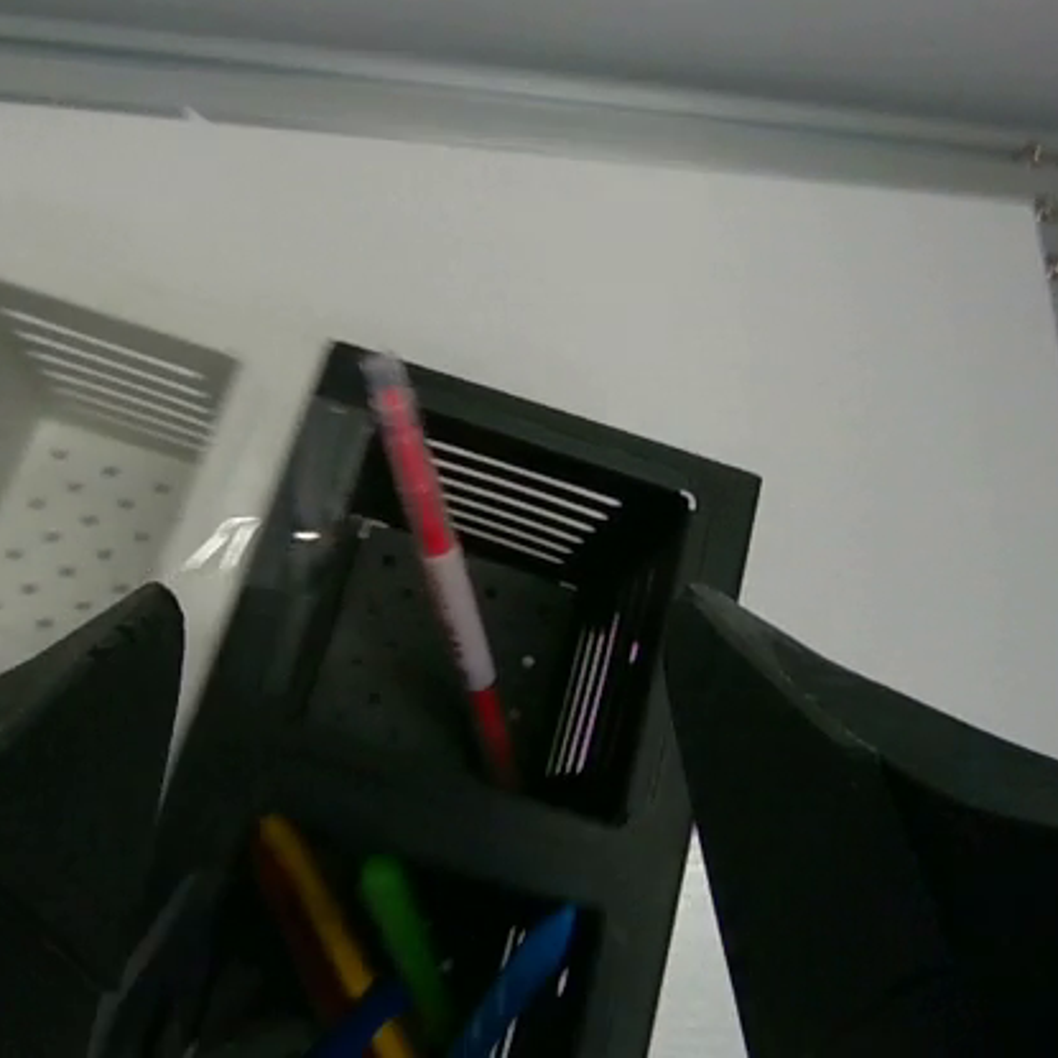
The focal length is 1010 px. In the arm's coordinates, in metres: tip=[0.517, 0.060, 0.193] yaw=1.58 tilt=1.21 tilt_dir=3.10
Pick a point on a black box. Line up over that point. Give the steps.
Black box: pixel (692, 503)
Spot straight below the gripper: (366, 728)
Gap right in the picture ≈ 0.069 m
Gap up in the picture ≈ 0.039 m
Picture right, in the arm's axes = (cos(yaw), sin(yaw)) = (cos(1.58), sin(1.58)) = (-0.009, 1.000)
Picture up, in the arm's axes = (-sin(yaw), cos(yaw)) = (-1.000, -0.009)
Move = gap right × picture right + gap up × picture up = 0.069 × (-0.009, 1.000) + 0.039 × (-1.000, -0.009) = (-0.040, 0.069) m
Target = tip + move = (0.517, 0.060) + (-0.040, 0.069) = (0.477, 0.129) m
Distance to move = √((-0.040)² + 0.069²) = 0.080 m
Lined up to begin with (within 0.02 m)? 0.080 ≥ 0.02, so no
